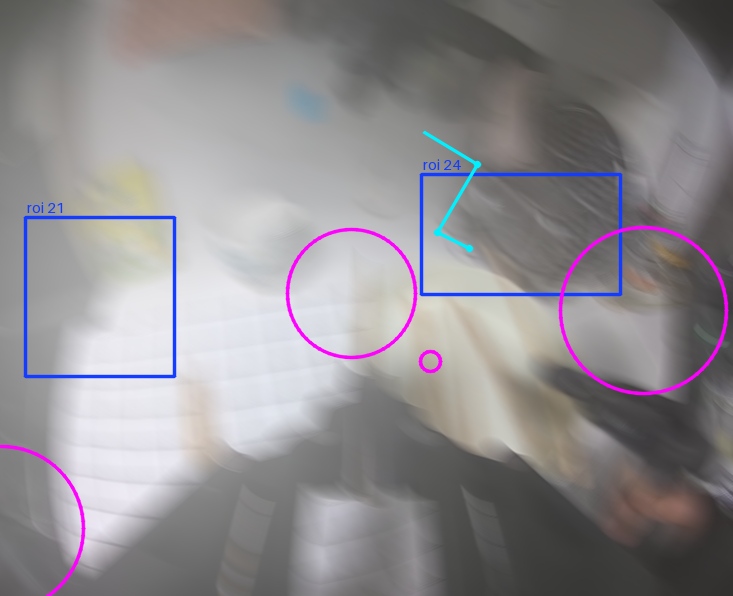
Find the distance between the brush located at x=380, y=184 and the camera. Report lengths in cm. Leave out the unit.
43.2

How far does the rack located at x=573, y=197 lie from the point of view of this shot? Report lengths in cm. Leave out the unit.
31.1

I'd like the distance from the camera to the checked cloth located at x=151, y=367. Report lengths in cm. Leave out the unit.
25.9

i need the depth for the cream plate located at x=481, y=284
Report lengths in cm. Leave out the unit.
37.4

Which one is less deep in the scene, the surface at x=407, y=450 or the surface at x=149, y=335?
surface at x=407, y=450

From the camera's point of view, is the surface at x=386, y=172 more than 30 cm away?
Yep.

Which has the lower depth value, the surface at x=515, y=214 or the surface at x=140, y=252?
surface at x=140, y=252

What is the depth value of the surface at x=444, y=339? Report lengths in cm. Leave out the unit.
34.2

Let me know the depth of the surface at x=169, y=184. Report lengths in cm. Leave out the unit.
31.1

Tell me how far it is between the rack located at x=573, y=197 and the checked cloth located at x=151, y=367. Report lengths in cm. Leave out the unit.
61.6

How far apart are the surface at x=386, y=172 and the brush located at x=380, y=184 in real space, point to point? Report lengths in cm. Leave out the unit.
2.7

